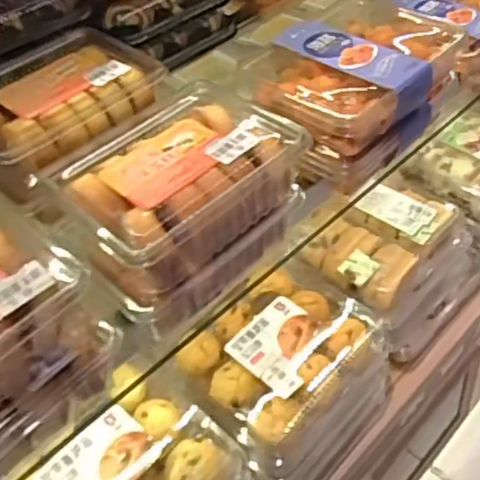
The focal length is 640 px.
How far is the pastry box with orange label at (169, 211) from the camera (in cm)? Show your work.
Opposite edges: (95, 269), (301, 127)
Actual size ≈ 22.1 cm
Size in pixels = √((301 − 95)² + (269 − 127)²) = 250 px
Depth = focal length × actual size / size in pixels = 640 × 22.1 / 250 = 56.6 cm
